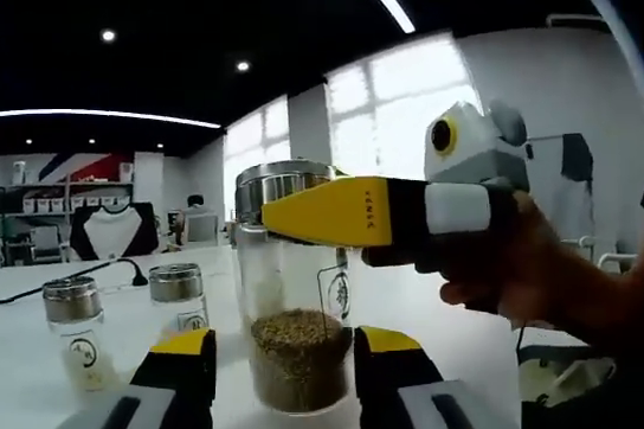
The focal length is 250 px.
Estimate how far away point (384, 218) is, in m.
0.09
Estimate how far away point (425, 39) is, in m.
1.81
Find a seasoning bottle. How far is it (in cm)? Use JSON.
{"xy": [294, 282], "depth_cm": 10.6}
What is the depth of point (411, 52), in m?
1.96
